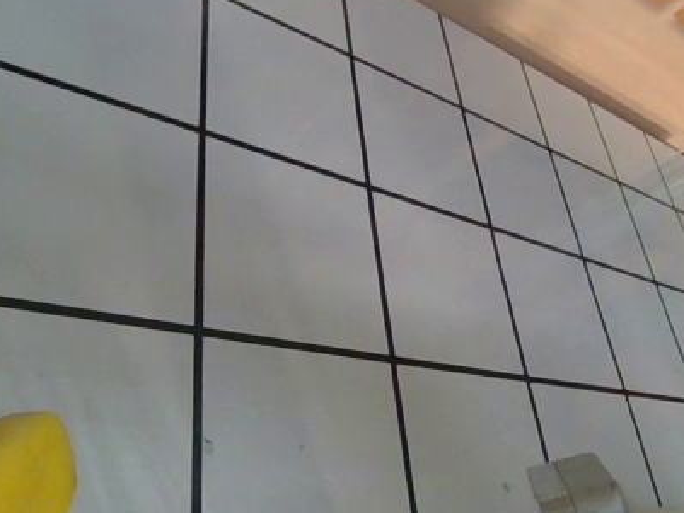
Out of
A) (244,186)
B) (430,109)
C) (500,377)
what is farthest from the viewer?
(430,109)

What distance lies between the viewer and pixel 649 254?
557 mm

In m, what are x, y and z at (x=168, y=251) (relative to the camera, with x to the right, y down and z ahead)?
(-0.070, -0.003, 0.281)

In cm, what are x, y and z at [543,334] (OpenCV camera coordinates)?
(12.4, 4.8, 41.2)

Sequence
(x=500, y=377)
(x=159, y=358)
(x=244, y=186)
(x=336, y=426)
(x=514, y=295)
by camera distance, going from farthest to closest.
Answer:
(x=514, y=295)
(x=500, y=377)
(x=244, y=186)
(x=336, y=426)
(x=159, y=358)

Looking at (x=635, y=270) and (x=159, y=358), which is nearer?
(x=159, y=358)

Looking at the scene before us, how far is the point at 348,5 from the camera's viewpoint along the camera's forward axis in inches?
17.58

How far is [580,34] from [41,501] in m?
0.619

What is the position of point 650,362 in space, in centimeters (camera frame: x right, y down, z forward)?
(22.3, 7.7, 47.8)

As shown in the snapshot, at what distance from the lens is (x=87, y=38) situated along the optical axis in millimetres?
304

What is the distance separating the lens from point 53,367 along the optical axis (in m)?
0.236

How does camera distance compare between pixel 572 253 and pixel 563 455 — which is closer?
pixel 563 455

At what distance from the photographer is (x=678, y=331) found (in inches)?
20.69

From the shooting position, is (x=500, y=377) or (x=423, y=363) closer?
(x=423, y=363)

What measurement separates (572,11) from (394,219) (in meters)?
0.330

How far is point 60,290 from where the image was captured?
0.815 ft

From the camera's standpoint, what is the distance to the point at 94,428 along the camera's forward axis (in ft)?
0.772

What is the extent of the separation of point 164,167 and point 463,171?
0.213 metres

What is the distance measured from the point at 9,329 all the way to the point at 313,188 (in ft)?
0.528

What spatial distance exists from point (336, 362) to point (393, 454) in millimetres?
47

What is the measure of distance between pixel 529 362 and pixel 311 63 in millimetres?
217

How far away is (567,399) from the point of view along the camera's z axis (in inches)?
15.63

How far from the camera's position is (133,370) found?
9.89 inches
